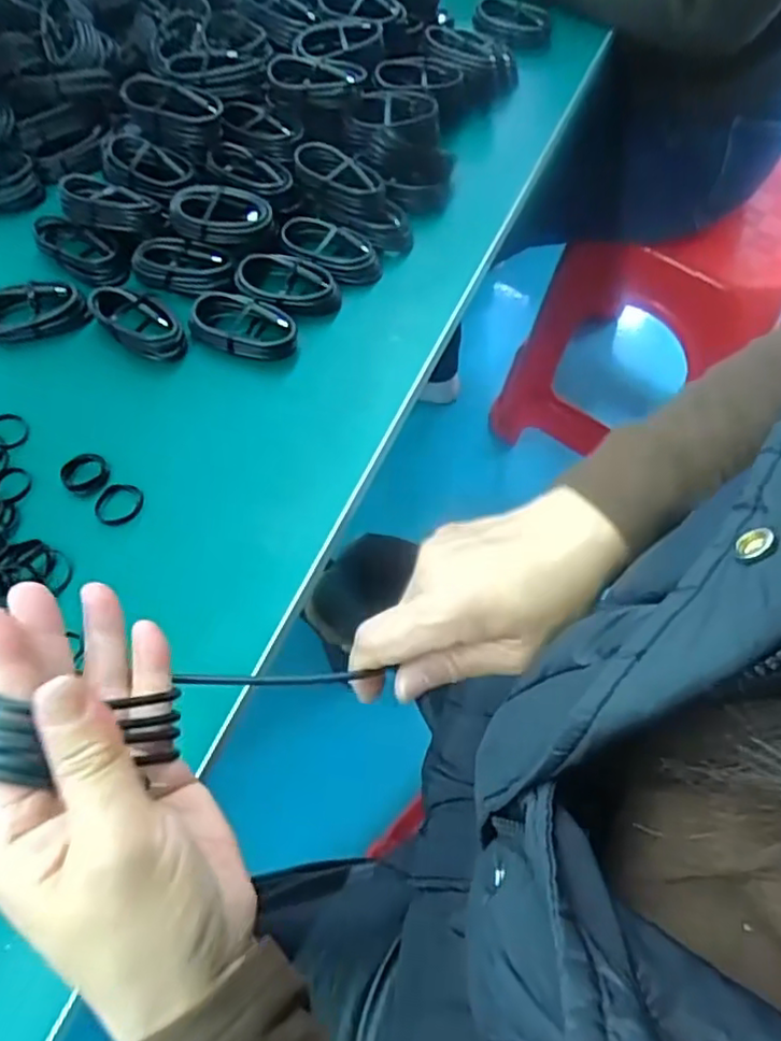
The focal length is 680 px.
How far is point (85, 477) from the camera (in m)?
0.41
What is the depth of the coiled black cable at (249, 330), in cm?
45.6
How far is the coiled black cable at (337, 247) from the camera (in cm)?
49.1
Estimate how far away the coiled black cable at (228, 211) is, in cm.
48.1
